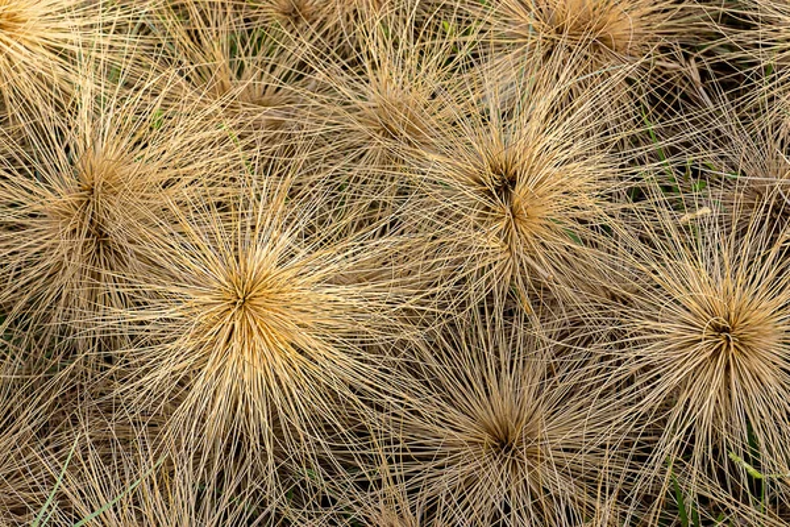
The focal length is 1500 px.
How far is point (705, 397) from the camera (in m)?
1.053
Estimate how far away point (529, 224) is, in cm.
108.4
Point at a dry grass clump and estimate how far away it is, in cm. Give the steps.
Position in the image: (258, 330)
Edge pixels: (235, 480), (285, 161)
Span in the image = √((285 - 235)² + (480 - 161)²) = 323 px
Actual span ≈ 23.0 cm
Distance = focal length × actual span / span in the image = 1500 × 23.0 / 323 = 106.8 cm
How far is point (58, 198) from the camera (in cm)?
110.6
